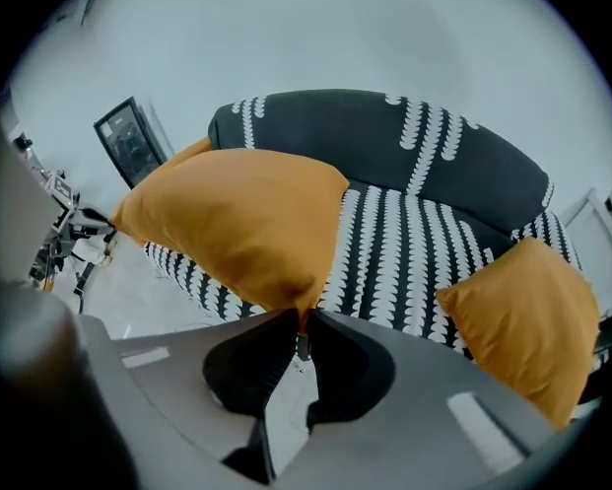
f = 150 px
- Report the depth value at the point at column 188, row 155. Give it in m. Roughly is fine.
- 0.50 metres.
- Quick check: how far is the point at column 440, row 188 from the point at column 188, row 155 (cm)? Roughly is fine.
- 100 centimetres.
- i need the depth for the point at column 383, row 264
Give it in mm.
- 298 millimetres.
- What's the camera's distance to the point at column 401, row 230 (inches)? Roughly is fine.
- 14 inches.
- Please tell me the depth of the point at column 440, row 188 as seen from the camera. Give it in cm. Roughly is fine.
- 39 centimetres.
